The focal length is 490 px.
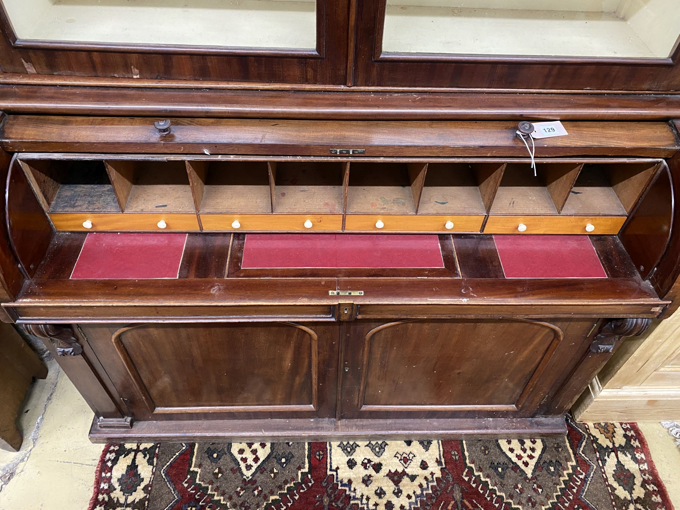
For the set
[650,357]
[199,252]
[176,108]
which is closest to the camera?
[176,108]

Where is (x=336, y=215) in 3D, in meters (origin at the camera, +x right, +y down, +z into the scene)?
(-0.01, -0.10, 1.23)

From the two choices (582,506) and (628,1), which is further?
(582,506)

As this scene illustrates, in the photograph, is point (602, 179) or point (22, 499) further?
point (22, 499)

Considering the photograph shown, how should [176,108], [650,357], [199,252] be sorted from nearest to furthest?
[176,108] < [199,252] < [650,357]

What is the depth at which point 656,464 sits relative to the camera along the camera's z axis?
1.74 meters

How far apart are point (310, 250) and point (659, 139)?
846 millimetres

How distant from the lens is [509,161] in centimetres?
113

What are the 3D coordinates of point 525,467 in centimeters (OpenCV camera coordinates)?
(64, 74, 171)

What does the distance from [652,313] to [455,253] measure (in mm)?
501

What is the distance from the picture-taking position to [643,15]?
108cm

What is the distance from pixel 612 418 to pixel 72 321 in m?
1.83

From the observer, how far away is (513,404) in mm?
1639

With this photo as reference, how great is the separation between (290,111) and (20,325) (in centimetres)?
84

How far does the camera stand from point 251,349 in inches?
54.4

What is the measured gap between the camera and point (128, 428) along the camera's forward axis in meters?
1.65

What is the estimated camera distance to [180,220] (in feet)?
4.06

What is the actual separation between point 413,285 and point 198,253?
21.4 inches

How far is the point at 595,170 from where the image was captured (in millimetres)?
1362

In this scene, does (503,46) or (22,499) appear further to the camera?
(22,499)

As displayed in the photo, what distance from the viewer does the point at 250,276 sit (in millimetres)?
1206

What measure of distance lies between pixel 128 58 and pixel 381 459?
1.44m

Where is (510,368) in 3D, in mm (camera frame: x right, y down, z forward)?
(507, 337, 1466)
